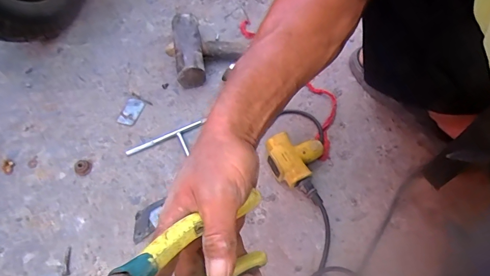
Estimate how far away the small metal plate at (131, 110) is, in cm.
61.9
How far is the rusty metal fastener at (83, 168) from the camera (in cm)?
56.1
